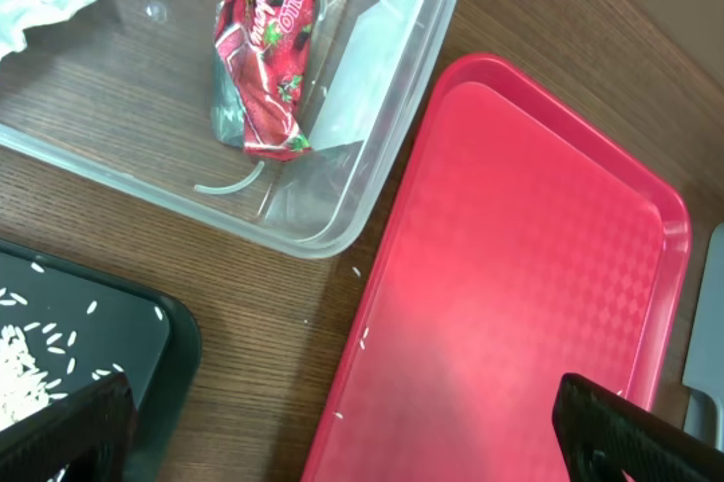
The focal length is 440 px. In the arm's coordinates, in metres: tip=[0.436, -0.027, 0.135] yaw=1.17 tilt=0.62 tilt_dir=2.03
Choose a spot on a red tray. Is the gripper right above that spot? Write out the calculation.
Red tray: at (524, 285)
Going straight down, the gripper lands at: (227, 306)
Gap right in the image ≈ 0.212 m
Gap up in the image ≈ 0.004 m
Image right, in the arm's axes = (cos(yaw), sin(yaw)) = (cos(1.17), sin(1.17)) = (0.390, 0.921)
Image up, in the arm's axes = (-sin(yaw), cos(yaw)) = (-0.921, 0.390)
Move = gap right · image right + gap up · image up = 0.212 · (0.390, 0.921) + 0.004 · (-0.921, 0.390) = (0.079, 0.197) m
New position = tip + move = (0.436, -0.027) + (0.079, 0.197) = (0.515, 0.170) m
Distance to move = √(0.079² + 0.197²) = 0.212 m
Lined up (within 0.02 m)? 0.212 ≥ 0.02, so no
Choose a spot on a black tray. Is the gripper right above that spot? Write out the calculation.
Black tray: at (161, 406)
Going straight down, the gripper lands at: (227, 306)
Gap right in the image ≈ -0.032 m
Gap up in the image ≈ -0.048 m
Image right, in the arm's axes = (cos(yaw), sin(yaw)) = (cos(1.17), sin(1.17)) = (0.390, 0.921)
Image up, in the arm's axes = (-sin(yaw), cos(yaw)) = (-0.921, 0.390)
Move = gap right · image right + gap up · image up = -0.032 · (0.390, 0.921) + (-0.048) · (-0.921, 0.390) = (0.032, -0.048) m
New position = tip + move = (0.436, -0.027) + (0.032, -0.048) = (0.468, -0.075) m
Distance to move = √(0.032² + (-0.048)²) = 0.058 m
Lined up (within 0.02 m)? 0.058 ≥ 0.02, so no
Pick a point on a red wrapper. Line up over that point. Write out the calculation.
Red wrapper: at (262, 27)
Going straight down, the gripper lands at: (227, 306)
Gap right in the image ≈ 0.008 m
Gap up in the image ≈ 0.133 m
Image right, in the arm's axes = (cos(yaw), sin(yaw)) = (cos(1.17), sin(1.17)) = (0.390, 0.921)
Image up, in the arm's axes = (-sin(yaw), cos(yaw)) = (-0.921, 0.390)
Move = gap right · image right + gap up · image up = 0.008 · (0.390, 0.921) + 0.133 · (-0.921, 0.390) = (-0.119, 0.059) m
New position = tip + move = (0.436, -0.027) + (-0.119, 0.059) = (0.317, 0.032) m
Distance to move = √((-0.119)² + 0.059²) = 0.133 m
Already lined up (within 0.02 m)? 0.133 ≥ 0.02, so no
